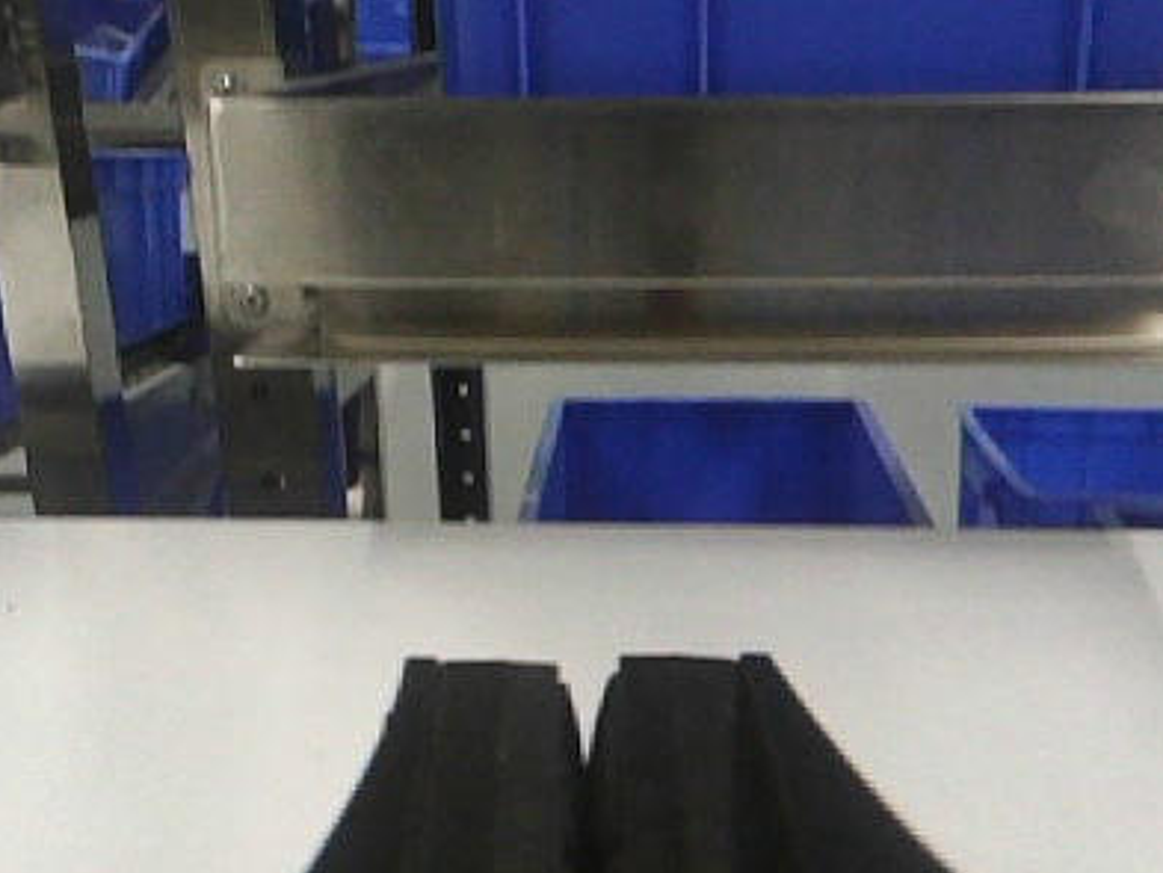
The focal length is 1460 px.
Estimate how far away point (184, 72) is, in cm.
65.3
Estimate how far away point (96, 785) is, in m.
0.445
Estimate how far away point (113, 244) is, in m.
1.232
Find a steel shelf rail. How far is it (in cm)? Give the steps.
Position in the image: (886, 217)
Opposite edges: (862, 99), (862, 356)
Apparent size = 356 - 99 = 257 px
Real size ~ 10.2 cm
Depth = focal length * real size / apparent size = 1460 * 10.2 / 257 = 57.9 cm
